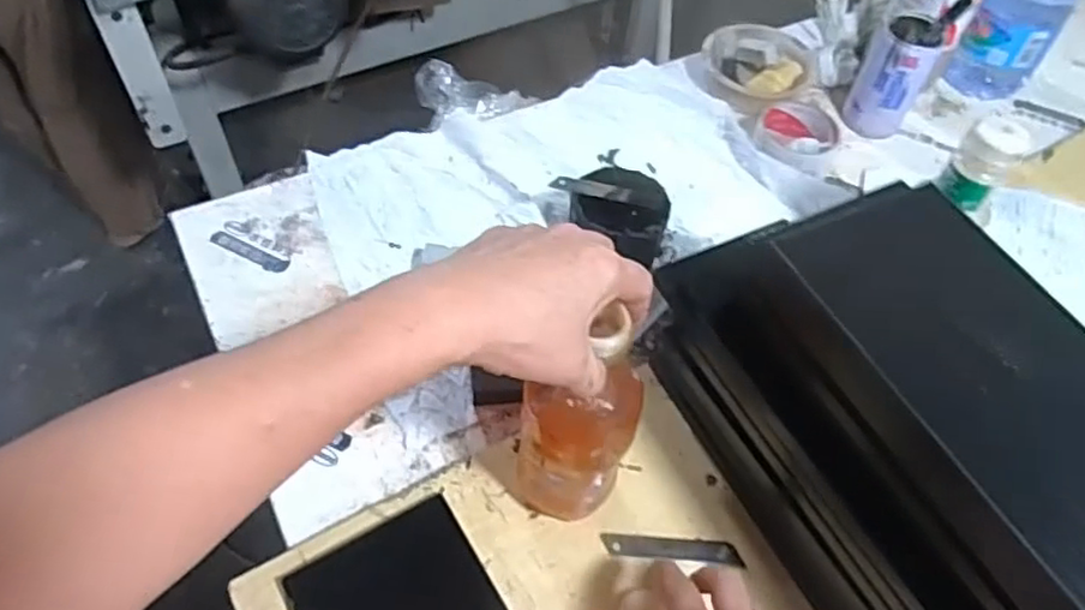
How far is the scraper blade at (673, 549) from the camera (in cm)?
54.5
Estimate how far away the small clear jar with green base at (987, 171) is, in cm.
54.3
